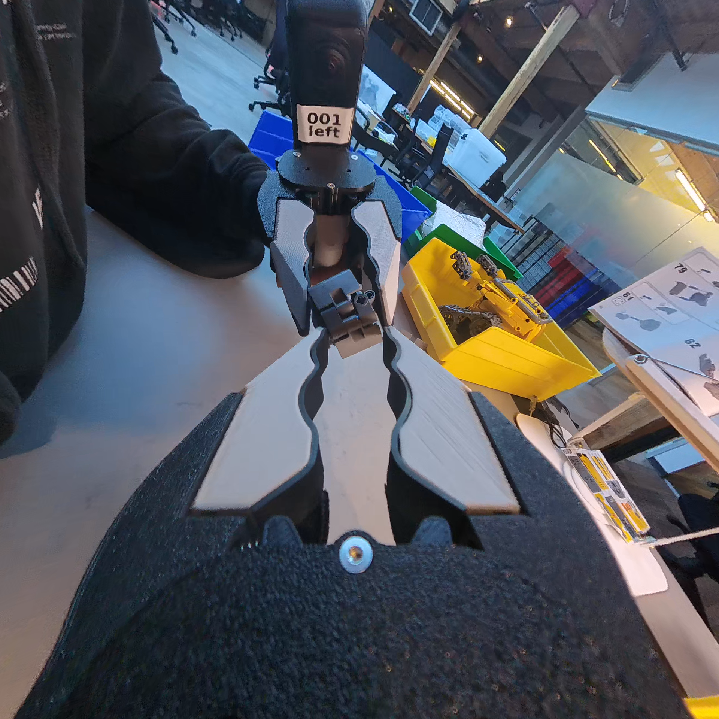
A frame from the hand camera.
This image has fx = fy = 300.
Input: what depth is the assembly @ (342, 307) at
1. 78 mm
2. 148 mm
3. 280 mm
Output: 2.
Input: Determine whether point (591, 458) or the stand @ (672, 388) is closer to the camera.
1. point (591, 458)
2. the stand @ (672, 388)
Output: 2.
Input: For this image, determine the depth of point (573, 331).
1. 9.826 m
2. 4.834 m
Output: 2.
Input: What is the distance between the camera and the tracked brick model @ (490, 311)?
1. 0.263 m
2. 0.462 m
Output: 2.
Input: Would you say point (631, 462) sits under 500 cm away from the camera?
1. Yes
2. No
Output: 1.
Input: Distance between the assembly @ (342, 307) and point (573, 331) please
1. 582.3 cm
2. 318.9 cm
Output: 1.
